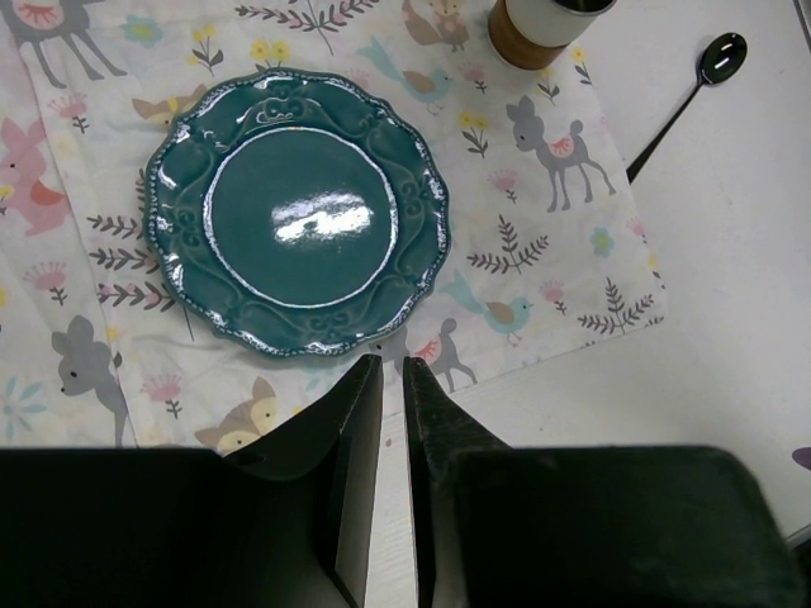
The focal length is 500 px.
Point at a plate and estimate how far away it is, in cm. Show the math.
Location: (297, 213)
Opposite edges: (182, 114), (410, 311)
Apparent size = sqrt((410 - 182)^2 + (311 - 114)^2) = 301 px
Real size: about 20.1 cm
Distance = focal length * real size / apparent size = 500 * 20.1 / 301 = 33.4 cm
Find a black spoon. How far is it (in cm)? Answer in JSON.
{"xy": [691, 96], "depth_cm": 47.7}
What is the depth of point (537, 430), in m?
0.39
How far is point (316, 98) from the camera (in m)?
0.35
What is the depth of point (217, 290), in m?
0.32
